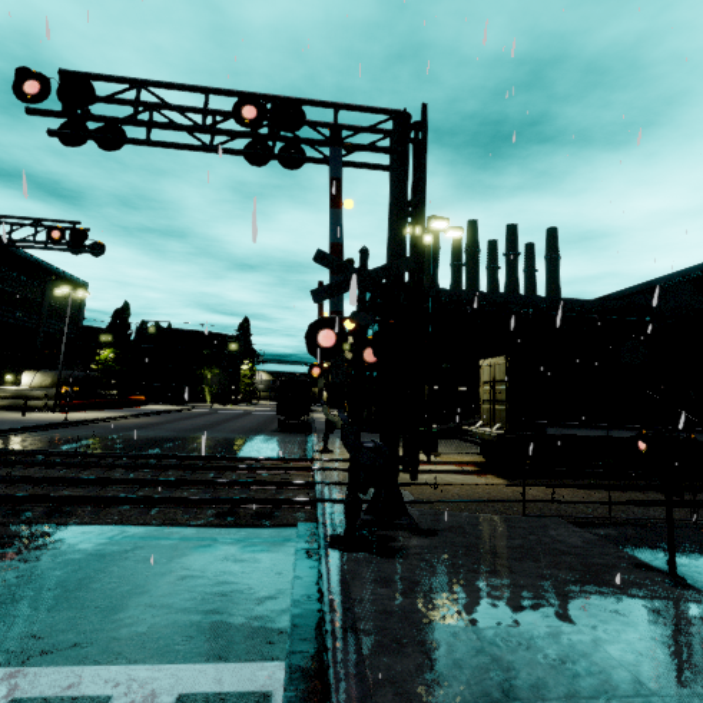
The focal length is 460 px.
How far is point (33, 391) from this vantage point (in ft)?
135

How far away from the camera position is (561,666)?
4.53m

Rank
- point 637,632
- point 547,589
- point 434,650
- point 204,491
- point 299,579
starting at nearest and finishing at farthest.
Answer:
point 434,650 < point 637,632 < point 547,589 < point 299,579 < point 204,491

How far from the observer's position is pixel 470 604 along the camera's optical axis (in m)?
5.79

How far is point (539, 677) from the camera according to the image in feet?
14.2

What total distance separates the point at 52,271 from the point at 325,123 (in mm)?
47968

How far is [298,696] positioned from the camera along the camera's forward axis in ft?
14.1

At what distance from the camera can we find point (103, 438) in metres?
24.0

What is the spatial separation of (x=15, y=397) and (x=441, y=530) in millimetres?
43960

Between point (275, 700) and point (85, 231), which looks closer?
point (275, 700)

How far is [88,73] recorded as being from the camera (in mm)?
9270

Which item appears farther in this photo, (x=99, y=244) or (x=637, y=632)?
(x=99, y=244)

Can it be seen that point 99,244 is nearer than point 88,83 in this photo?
No

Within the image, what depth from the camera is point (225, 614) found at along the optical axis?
592 centimetres

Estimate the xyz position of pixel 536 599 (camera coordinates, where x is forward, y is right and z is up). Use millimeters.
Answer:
(6020, 2386, -3164)

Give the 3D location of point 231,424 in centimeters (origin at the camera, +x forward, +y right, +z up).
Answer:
(3776, -962, -578)

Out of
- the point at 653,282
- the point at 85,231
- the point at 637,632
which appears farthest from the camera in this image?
the point at 653,282

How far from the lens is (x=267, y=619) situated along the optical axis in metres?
5.84

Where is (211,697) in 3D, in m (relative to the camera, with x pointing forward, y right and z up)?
(4.36, -1.25, -3.09)

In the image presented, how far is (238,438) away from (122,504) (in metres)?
16.7

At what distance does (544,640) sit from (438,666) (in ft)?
4.41

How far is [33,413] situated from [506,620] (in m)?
43.7

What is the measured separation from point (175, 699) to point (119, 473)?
11.4 meters
